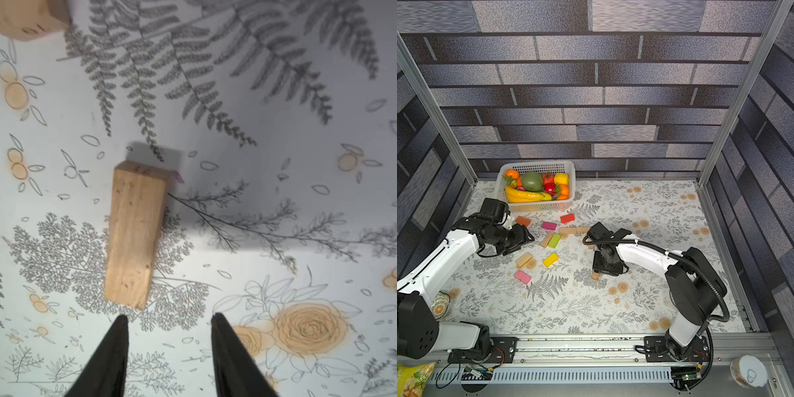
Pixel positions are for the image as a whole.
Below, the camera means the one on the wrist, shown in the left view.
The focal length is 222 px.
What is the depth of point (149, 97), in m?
0.100
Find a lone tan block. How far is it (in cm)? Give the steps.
Pixel: (134, 236)
Edge pixels: (108, 229), (158, 240)
Size in pixels = √((158 - 108)² + (240 - 229)²) = 51 px
Actual size ≈ 2.5 cm
Distance from the camera = focal length × actual size / size in pixels = 222 × 2.5 / 51 = 10.9 cm
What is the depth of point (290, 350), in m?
0.139
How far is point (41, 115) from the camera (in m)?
0.112
